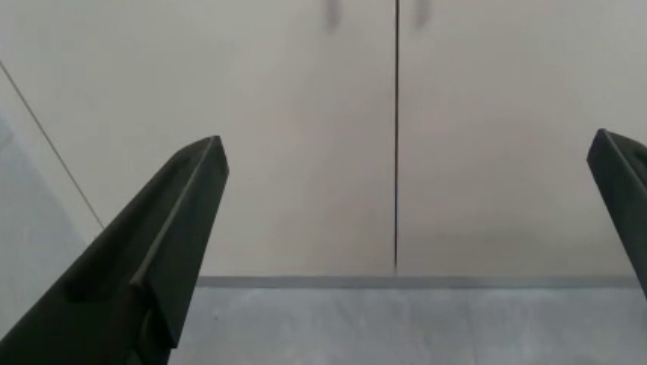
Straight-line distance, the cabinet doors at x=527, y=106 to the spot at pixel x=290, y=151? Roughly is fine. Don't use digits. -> Two hundred forty-five millimetres.
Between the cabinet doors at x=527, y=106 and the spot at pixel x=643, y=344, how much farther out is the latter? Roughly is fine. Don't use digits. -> Two hundred sixteen millimetres.
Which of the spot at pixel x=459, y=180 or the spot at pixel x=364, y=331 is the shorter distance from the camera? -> The spot at pixel x=459, y=180.
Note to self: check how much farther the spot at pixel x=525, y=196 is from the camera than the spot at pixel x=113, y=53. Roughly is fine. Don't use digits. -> Ninety-five millimetres.
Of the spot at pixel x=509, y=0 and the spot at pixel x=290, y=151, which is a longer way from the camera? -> The spot at pixel x=290, y=151.
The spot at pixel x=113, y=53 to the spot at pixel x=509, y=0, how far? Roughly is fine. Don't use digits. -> Three hundred forty-eight millimetres.
